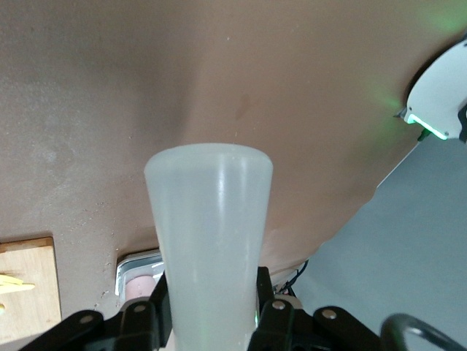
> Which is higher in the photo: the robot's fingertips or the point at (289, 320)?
the robot's fingertips
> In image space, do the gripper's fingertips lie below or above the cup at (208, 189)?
below
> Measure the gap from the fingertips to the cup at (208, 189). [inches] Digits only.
3.0
